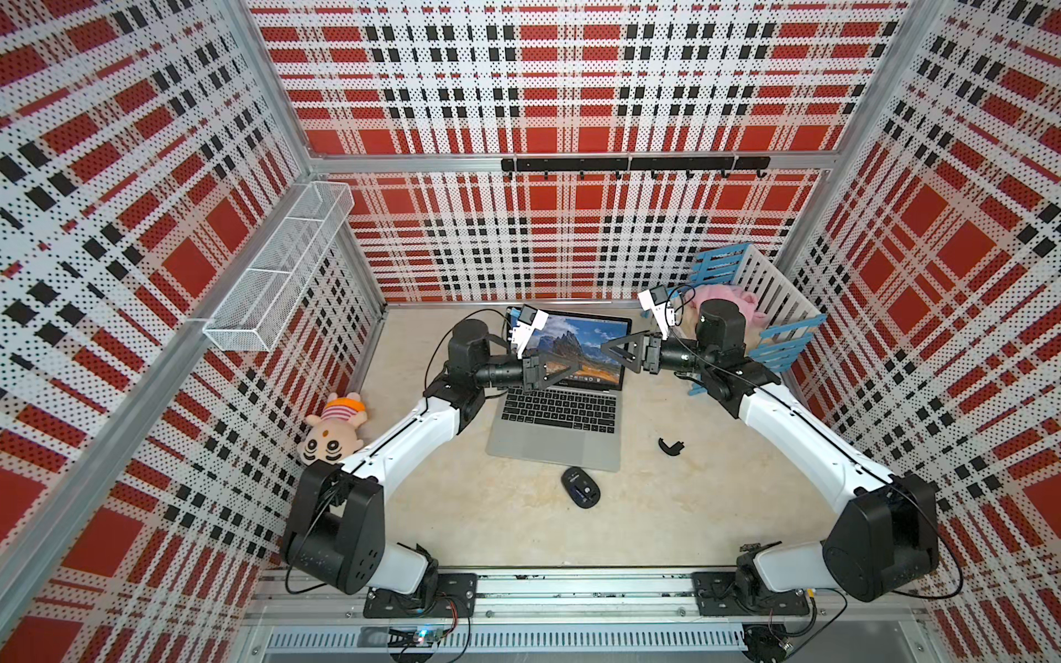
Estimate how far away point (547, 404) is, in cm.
100.7
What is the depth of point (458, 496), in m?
0.875
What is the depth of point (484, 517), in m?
0.844
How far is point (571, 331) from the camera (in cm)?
97.5
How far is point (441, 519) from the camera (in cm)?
84.0
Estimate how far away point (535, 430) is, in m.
0.974
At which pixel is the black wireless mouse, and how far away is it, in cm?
(582, 487), 85.2 cm
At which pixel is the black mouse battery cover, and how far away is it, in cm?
(674, 450), 93.7 cm
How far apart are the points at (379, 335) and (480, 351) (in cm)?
67.0
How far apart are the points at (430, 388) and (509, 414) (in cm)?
36.0
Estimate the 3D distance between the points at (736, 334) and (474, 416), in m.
0.423
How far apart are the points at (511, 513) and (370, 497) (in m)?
0.484
